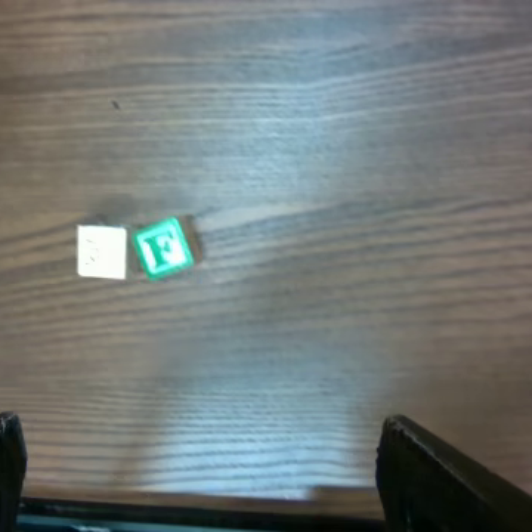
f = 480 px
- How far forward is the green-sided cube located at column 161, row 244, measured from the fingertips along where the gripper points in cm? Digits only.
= 18.7
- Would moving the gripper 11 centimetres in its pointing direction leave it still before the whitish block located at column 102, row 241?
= yes
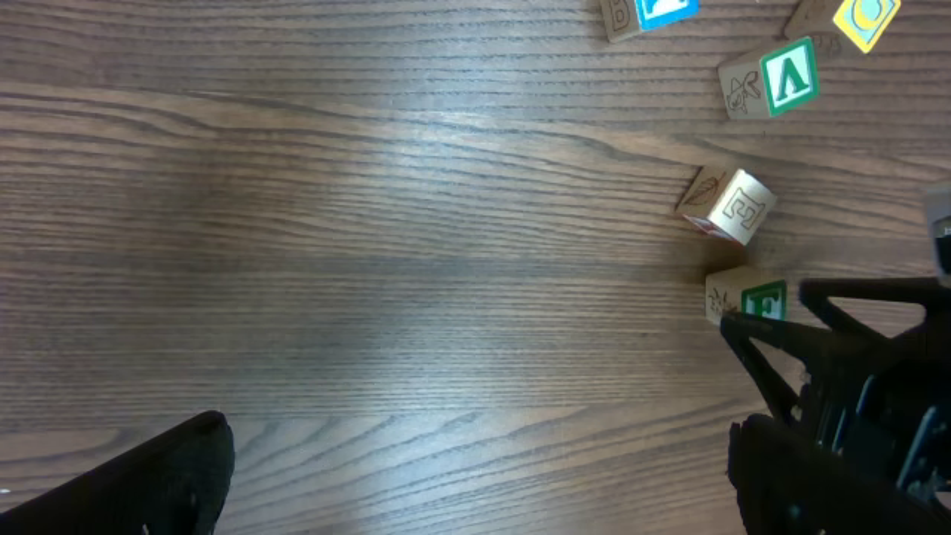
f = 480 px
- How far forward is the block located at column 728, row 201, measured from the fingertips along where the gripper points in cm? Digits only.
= 16.5
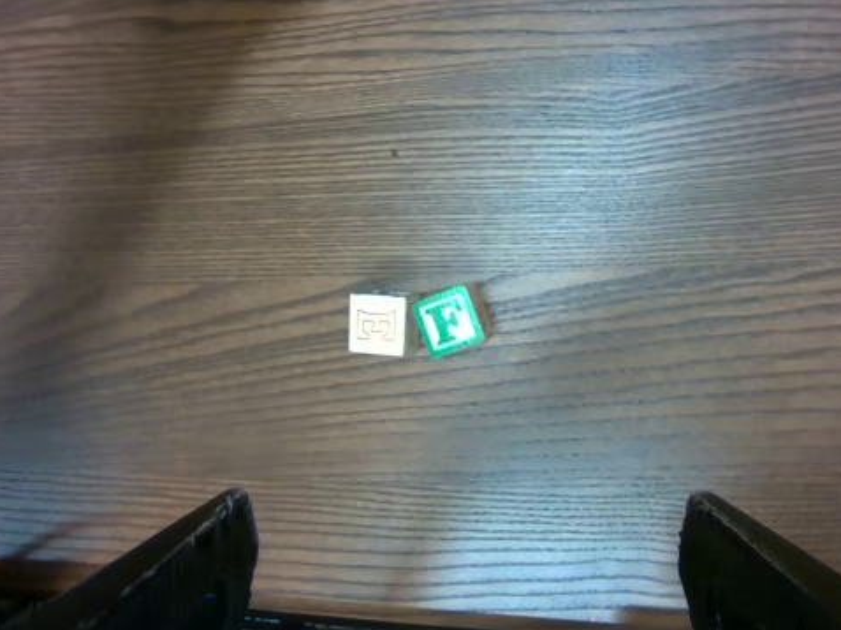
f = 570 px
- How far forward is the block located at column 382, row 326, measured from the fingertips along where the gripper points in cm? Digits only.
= 19.0
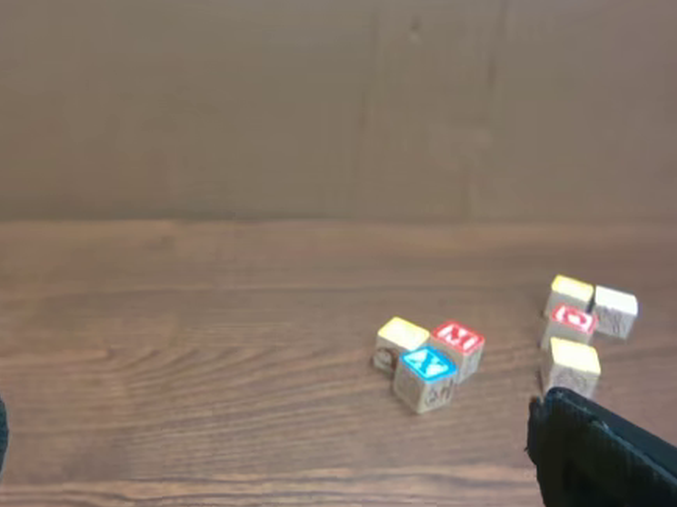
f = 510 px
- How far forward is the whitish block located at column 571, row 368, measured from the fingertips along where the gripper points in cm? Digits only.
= 20.6
